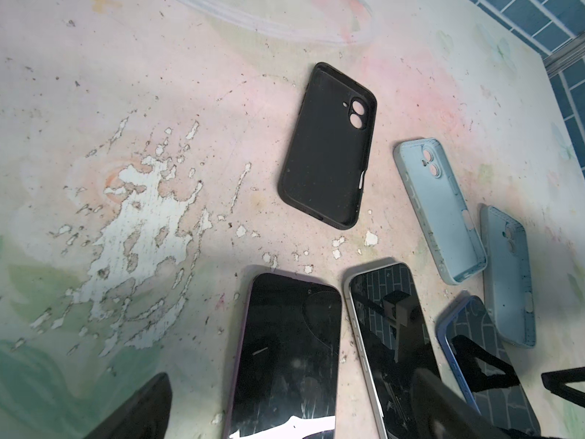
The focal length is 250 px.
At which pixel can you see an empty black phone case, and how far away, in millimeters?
(329, 148), 230 millimeters

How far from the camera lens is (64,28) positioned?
0.17m

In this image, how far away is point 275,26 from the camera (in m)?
0.25

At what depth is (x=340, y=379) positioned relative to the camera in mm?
173

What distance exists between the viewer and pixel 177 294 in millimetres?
146

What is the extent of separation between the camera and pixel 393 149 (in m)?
0.28

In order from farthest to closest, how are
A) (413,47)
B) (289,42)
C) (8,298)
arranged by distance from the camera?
(413,47), (289,42), (8,298)

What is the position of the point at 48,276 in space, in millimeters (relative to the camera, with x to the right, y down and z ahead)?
(-127, 27, 125)

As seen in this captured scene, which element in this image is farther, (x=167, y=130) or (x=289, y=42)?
(x=289, y=42)

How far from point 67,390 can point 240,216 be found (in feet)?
0.41

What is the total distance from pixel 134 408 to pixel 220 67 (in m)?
0.22

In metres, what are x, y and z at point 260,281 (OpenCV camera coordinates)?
(-0.022, 0.040, 0.163)

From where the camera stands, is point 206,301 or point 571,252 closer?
point 206,301

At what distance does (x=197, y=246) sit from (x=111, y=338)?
0.06 meters

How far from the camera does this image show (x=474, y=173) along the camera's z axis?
0.34 meters

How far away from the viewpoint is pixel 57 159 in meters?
0.14

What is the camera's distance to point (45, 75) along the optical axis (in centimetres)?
15.5

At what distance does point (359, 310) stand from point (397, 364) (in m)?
0.05
